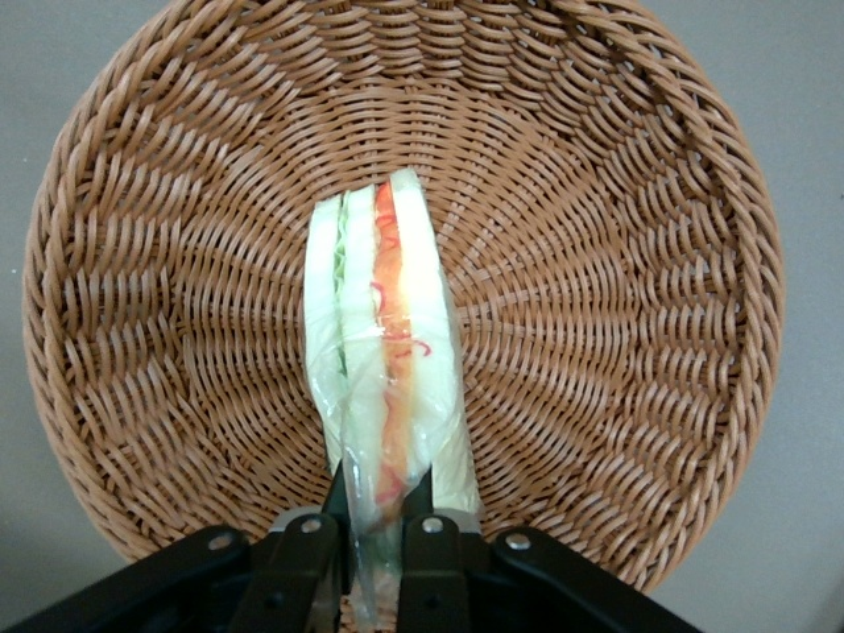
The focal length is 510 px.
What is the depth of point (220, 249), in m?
0.232
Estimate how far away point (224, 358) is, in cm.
23.9
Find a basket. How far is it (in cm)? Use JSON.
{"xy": [604, 224], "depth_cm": 23.5}
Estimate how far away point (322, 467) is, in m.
0.244
